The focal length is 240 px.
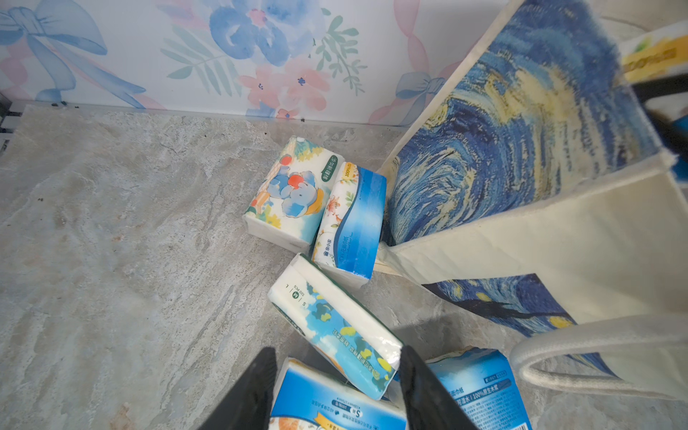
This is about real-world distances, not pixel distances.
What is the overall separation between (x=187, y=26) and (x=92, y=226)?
10.58 inches

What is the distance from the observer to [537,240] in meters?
0.161

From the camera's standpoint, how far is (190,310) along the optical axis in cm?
29.1

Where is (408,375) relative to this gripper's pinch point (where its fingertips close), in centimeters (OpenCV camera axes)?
(2.4, 0.0, -1.3)

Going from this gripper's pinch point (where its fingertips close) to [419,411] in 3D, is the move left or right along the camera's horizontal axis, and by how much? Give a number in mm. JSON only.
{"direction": "right", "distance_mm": 24}

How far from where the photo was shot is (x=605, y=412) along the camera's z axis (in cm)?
34.6

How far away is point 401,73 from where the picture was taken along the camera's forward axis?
0.408m

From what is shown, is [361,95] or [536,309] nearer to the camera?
[536,309]

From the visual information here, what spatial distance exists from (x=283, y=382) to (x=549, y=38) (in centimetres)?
31.8

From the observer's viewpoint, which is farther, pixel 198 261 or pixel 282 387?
pixel 198 261

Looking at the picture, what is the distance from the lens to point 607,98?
0.123 m

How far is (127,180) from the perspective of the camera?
1.098 ft

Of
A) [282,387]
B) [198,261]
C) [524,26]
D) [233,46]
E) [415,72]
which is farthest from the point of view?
[415,72]

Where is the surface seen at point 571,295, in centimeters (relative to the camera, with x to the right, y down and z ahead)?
(16.5, 5.1, 17.1)

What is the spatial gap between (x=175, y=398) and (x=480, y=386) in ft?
1.079

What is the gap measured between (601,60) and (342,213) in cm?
22.0

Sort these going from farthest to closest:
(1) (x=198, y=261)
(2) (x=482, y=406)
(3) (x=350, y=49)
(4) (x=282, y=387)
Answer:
1. (3) (x=350, y=49)
2. (1) (x=198, y=261)
3. (2) (x=482, y=406)
4. (4) (x=282, y=387)

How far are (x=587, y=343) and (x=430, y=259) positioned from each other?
127mm

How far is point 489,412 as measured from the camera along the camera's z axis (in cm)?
25.1

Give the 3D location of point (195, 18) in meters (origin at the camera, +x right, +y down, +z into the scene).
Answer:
(-0.183, -0.239, 0.306)

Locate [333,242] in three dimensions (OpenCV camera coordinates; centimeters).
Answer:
(-0.6, 2.4, 26.9)

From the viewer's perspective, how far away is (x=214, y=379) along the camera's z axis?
271 mm

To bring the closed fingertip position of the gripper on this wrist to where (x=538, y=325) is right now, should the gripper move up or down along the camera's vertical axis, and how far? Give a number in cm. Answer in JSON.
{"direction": "down", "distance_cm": 3.7}

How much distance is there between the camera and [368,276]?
0.860 feet

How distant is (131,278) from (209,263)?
0.087 m

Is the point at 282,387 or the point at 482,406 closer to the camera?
the point at 282,387

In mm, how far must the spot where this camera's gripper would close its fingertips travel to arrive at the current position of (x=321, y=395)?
171
